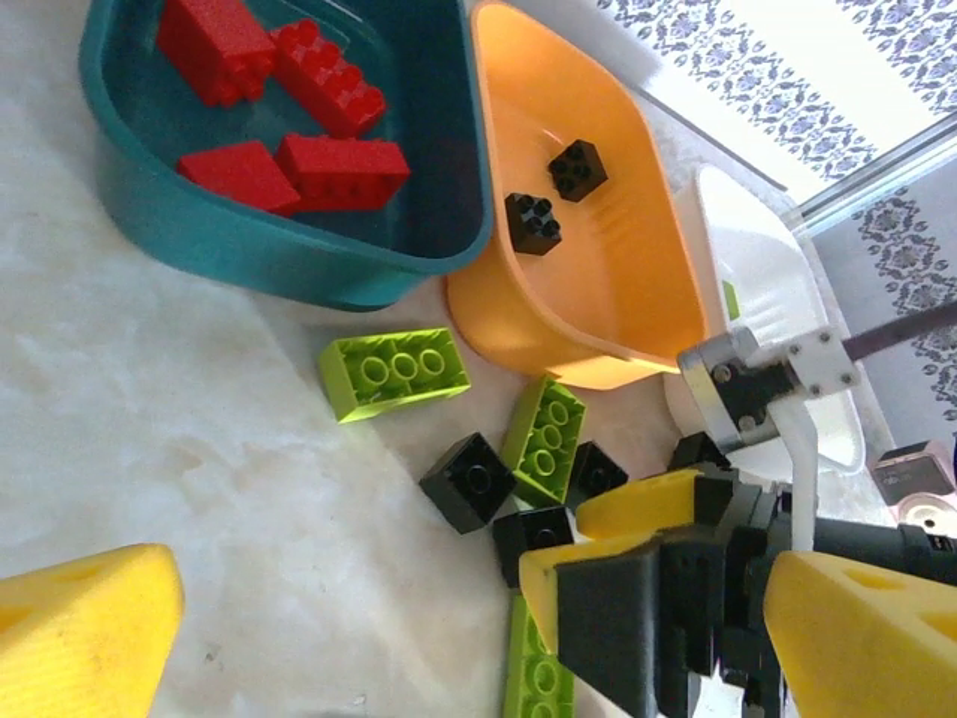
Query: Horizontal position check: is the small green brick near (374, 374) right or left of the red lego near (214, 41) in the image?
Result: right
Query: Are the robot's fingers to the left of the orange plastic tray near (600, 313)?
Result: yes
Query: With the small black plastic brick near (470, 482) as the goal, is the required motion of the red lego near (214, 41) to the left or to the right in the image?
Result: right
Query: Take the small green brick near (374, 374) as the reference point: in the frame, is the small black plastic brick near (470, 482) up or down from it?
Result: down
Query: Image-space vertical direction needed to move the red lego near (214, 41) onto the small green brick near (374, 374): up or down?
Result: down
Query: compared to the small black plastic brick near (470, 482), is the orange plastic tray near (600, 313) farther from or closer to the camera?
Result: farther
